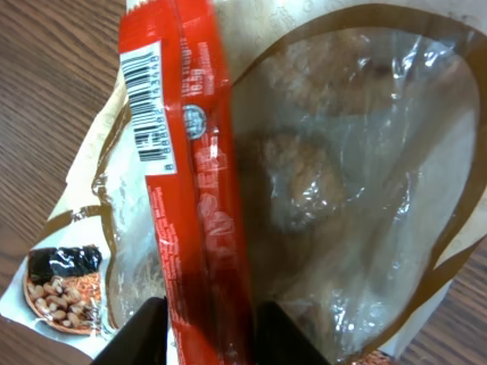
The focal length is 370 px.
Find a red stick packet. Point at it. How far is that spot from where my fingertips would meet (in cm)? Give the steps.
Where the fingertips would meet: pixel (214, 317), depth ≈ 9.5 cm
Red stick packet: pixel (171, 51), depth ≈ 7.3 cm
Ahead = object depth − fingertip depth = 7.3 − 9.5 = -2.2 cm
Right of the fingertips ≈ -0.9 cm
Down from the fingertips ≈ -6.1 cm
Straight-line distance = √(ahead² + right² + down²) = √((-2.2)² + (-0.9)² + (-6.1)²) = 6.5 cm
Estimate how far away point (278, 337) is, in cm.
7.2
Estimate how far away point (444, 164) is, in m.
0.086
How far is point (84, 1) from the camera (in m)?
0.149
